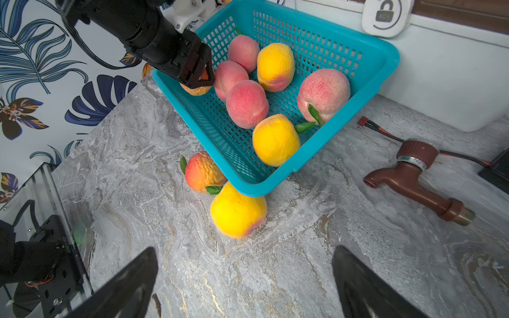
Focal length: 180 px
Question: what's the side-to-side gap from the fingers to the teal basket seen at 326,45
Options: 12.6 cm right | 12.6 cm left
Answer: 12.6 cm right

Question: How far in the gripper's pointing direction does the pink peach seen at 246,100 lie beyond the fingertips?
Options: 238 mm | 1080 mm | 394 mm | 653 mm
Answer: 238 mm

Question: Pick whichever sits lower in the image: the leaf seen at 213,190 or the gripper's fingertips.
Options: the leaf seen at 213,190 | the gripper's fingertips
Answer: the gripper's fingertips

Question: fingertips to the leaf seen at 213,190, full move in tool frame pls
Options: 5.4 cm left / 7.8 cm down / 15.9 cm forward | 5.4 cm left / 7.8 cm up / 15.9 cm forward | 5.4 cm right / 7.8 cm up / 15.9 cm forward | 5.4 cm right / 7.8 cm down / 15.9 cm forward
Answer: 5.4 cm left / 7.8 cm down / 15.9 cm forward

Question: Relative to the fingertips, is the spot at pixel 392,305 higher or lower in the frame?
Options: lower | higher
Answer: lower

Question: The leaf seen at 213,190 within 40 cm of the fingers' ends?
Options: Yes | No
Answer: Yes

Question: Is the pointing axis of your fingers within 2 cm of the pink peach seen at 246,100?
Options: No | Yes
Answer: No

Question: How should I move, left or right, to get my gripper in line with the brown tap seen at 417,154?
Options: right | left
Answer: right

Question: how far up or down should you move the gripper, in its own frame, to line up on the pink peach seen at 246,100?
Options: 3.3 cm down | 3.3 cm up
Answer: 3.3 cm up

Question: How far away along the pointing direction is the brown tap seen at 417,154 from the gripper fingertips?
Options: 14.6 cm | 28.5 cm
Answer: 14.6 cm

